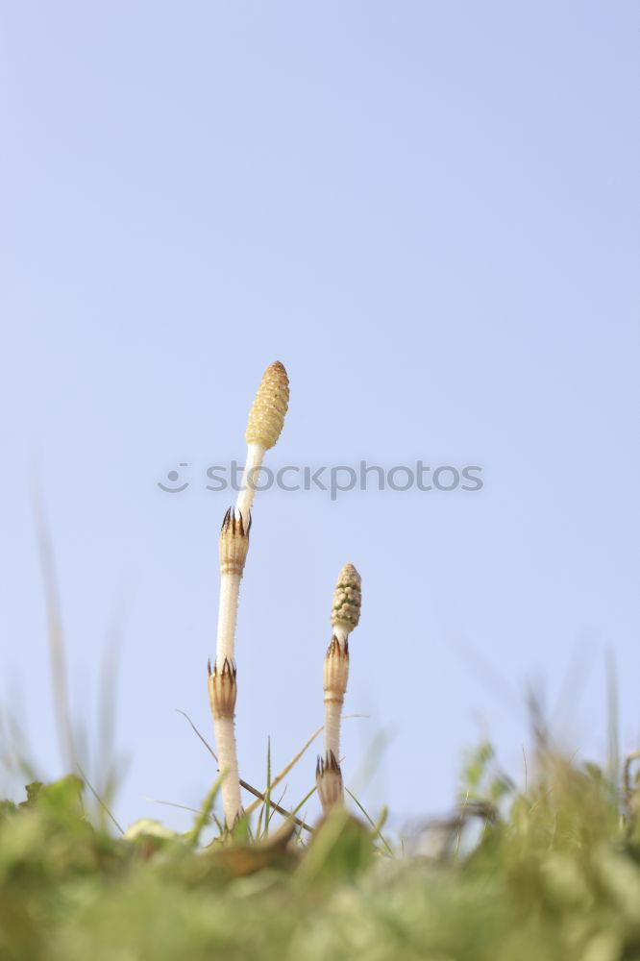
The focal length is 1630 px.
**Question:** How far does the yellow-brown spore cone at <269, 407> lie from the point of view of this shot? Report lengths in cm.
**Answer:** Approximately 50 cm.

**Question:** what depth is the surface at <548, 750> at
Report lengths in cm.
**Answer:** Approximately 33 cm.

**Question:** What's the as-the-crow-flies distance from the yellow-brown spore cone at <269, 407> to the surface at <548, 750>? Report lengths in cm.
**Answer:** Approximately 20 cm.

